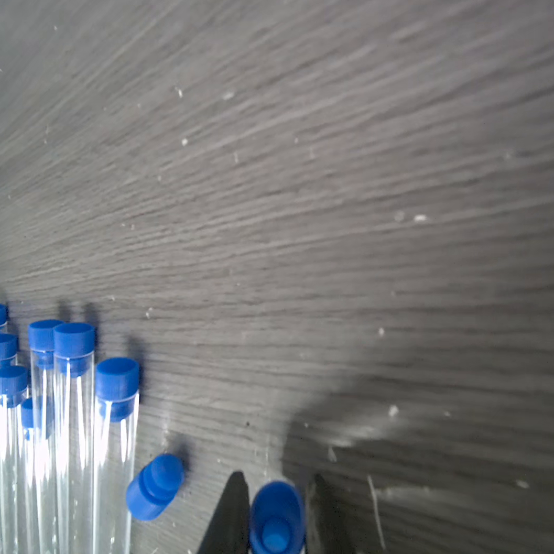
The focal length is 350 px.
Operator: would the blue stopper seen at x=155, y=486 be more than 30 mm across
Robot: No.
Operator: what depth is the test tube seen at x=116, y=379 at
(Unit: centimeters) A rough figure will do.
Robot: 13 cm.
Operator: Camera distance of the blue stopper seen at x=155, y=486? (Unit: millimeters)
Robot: 124 mm.
